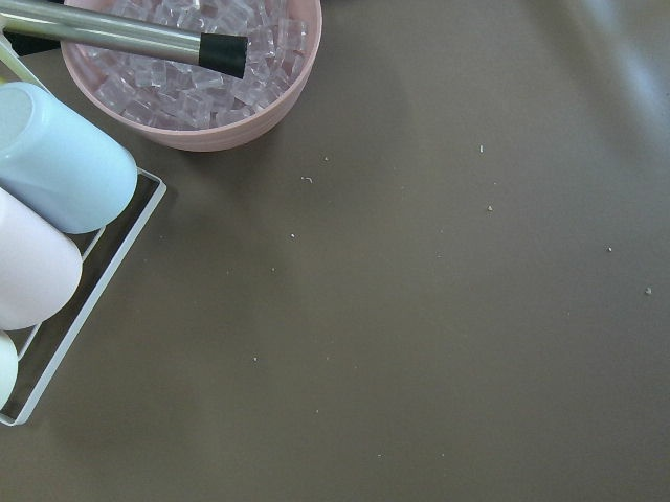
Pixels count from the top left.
1. depth from camera for point (409, 151)
[m] Roughly is fine.
approximately 0.45m
2. Compute the depth of point (277, 132) in camera coordinates. [m] Roughly is fine.
approximately 0.45m
3. How far from the camera would you say point (249, 191) is? [m] Roughly is fine.
approximately 0.44m
4. How far from the camera would you say point (496, 38) is? [m] Roughly is fine.
approximately 0.49m
5. I want to know how far point (243, 392) is from the camera. [m] Roughly is fine.
approximately 0.39m
6. depth from camera for point (395, 464)
[m] Roughly is fine.
approximately 0.39m
7. Measure how far point (496, 38) and point (243, 392) are from each other. [m] Roughly is fine.
approximately 0.42m
